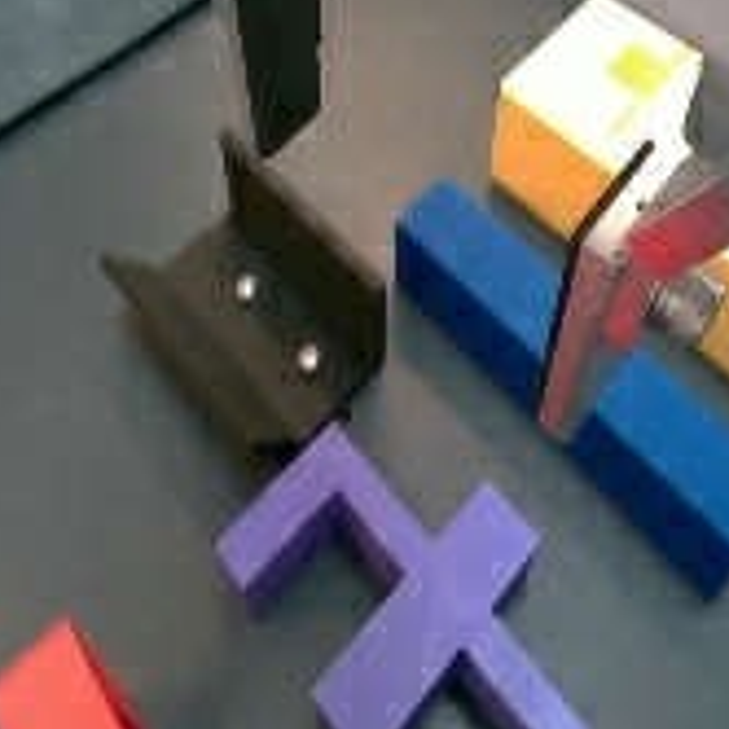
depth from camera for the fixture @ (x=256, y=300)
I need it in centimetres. It's about 37 cm away.
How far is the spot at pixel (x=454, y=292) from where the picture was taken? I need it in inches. Looks like 14 in.
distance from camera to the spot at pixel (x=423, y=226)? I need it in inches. The spot at pixel (x=423, y=226) sits about 14 in away.
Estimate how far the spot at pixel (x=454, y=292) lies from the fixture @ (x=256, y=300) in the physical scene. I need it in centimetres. About 11 cm.
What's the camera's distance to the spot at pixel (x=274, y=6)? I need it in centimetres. The spot at pixel (x=274, y=6) sits about 16 cm away.
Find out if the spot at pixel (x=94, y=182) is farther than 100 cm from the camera nope
